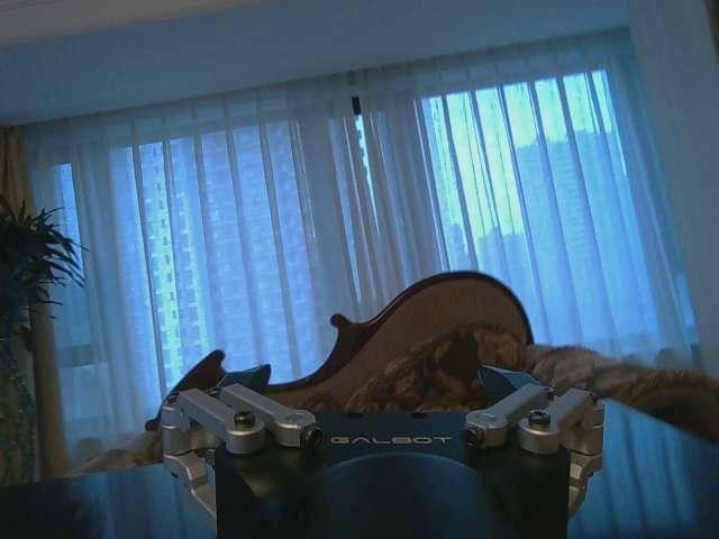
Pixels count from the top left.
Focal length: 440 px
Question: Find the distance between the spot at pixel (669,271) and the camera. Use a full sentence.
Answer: Measured from the camera, the spot at pixel (669,271) is 2484 millimeters away.

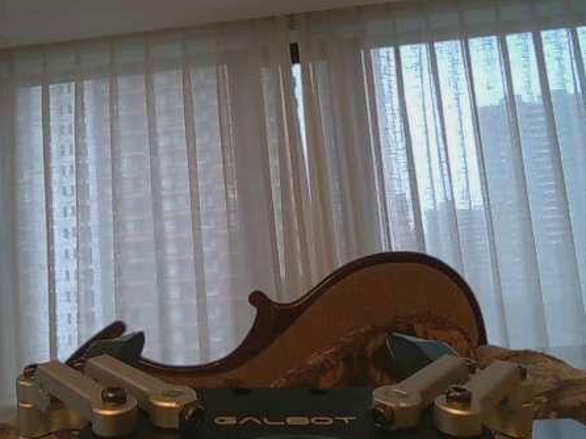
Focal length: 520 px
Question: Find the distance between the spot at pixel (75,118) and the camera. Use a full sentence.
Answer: Measured from the camera, the spot at pixel (75,118) is 2621 millimeters away.

